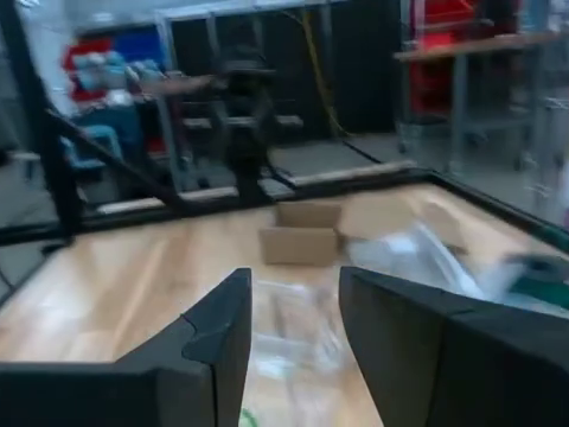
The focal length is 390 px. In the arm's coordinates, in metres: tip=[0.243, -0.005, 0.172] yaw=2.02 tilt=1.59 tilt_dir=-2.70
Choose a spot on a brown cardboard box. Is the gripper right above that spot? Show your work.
Brown cardboard box: at (300, 241)
Going straight down, the gripper lands: below the picture
Gap right in the picture ≈ 0.019 m
Gap up in the picture ≈ 0.363 m
Picture right, in the arm's axes = (cos(yaw), sin(yaw)) = (cos(2.02), sin(2.02)) = (-0.434, 0.901)
Picture up, in the arm's axes = (-sin(yaw), cos(yaw)) = (-0.901, -0.434)
Move = gap right × picture right + gap up × picture up = 0.019 × (-0.434, 0.901) + 0.363 × (-0.901, -0.434) = (-0.335, -0.140) m
Goal = tip + move = (0.243, -0.005) + (-0.335, -0.140) = (-0.092, -0.145) m
Length of the move = √((-0.335)² + (-0.140)²) = 0.363 m
Lined up (within 0.02 m)? 0.363 ≥ 0.02, so no
